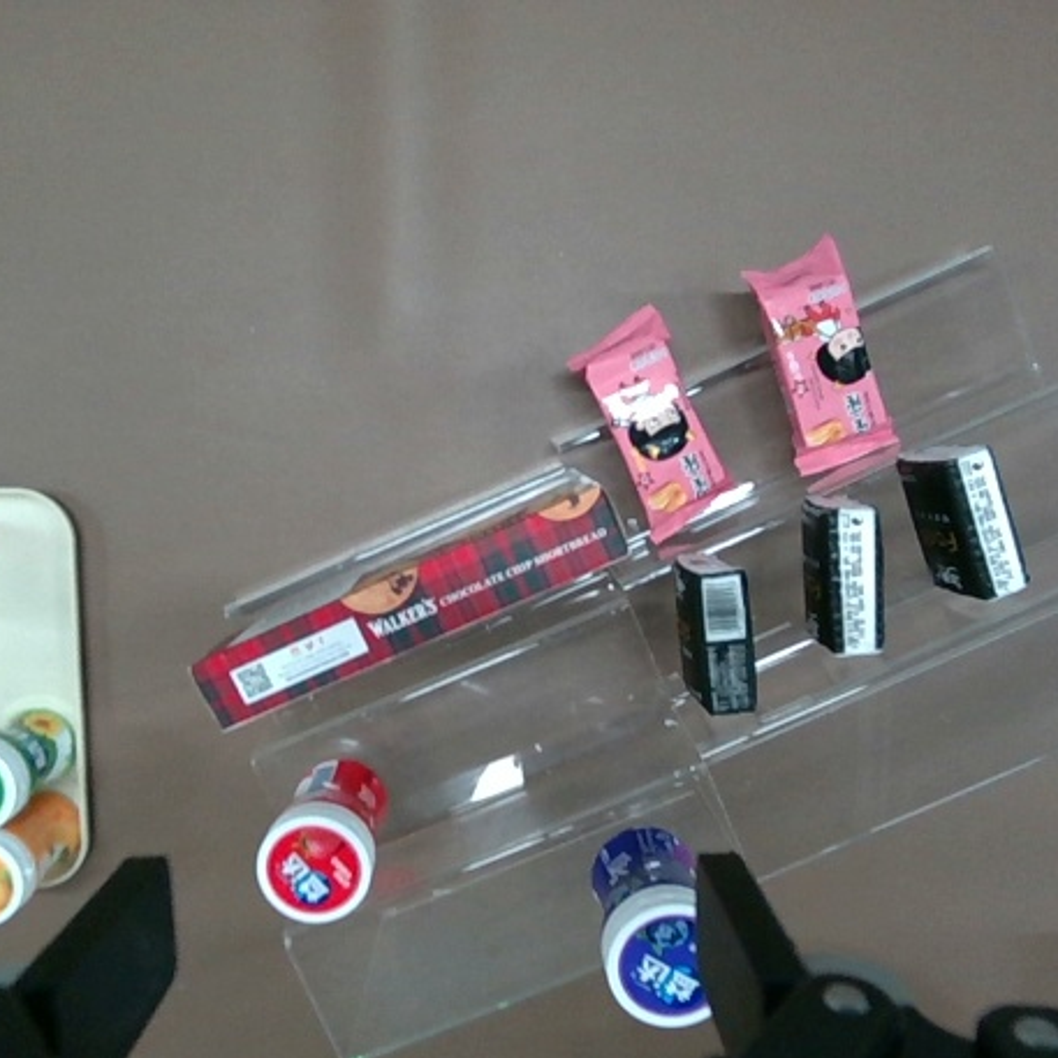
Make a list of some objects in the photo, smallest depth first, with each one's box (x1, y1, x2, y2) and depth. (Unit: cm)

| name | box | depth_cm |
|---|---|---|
| blue lidded bottle | [590, 826, 711, 1028] | 39.3 |
| small black box | [801, 495, 884, 655] | 43.3 |
| small black box | [896, 447, 1028, 600] | 43.4 |
| small black box | [674, 553, 757, 713] | 43.8 |
| red plaid cookie box | [192, 484, 627, 729] | 47.0 |
| pink snack packet | [567, 306, 732, 544] | 50.0 |
| pink snack packet | [743, 236, 898, 477] | 50.4 |

